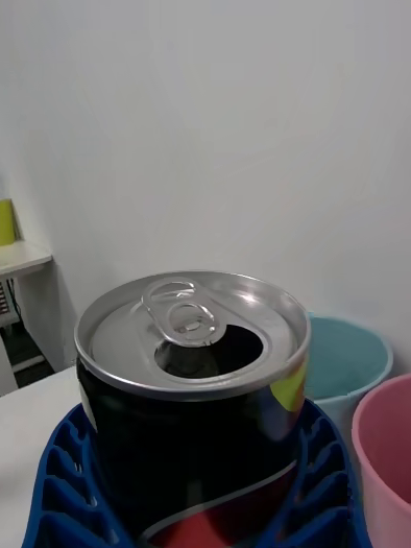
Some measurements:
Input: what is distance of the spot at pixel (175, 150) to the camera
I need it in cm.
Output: It's about 63.1 cm away.
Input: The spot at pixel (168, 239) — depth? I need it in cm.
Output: That's 73.4 cm.
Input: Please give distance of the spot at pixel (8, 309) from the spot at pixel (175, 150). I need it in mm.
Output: Somewhere around 3100 mm.
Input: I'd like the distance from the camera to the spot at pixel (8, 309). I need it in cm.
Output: Somewhere near 327.3 cm.
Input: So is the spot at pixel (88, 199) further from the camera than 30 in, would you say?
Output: yes
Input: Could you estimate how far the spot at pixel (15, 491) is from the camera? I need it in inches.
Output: It's 23.0 in away.
